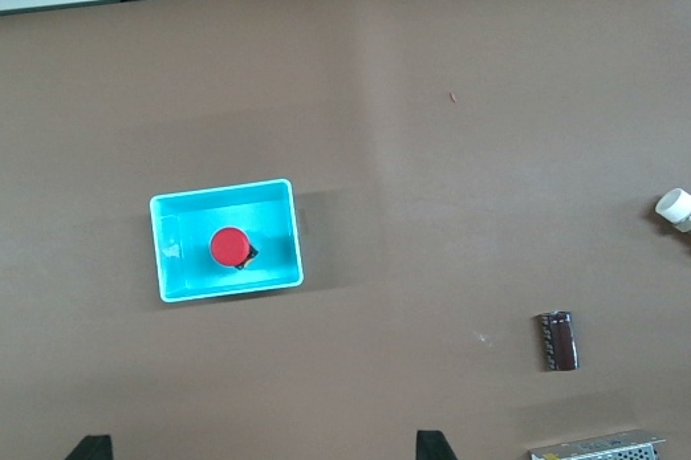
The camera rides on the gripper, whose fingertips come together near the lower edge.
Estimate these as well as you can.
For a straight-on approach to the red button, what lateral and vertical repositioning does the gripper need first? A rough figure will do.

2 in to the left, 1 in up

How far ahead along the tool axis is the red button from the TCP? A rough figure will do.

14 in

